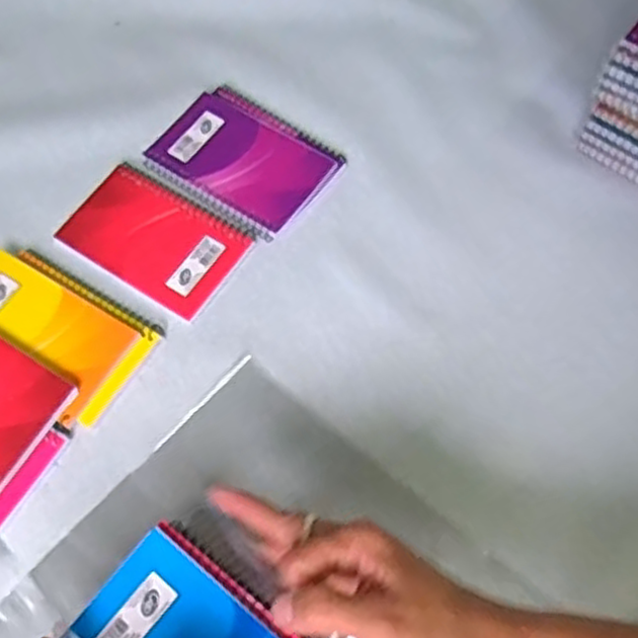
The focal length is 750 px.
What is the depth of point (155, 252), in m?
0.56
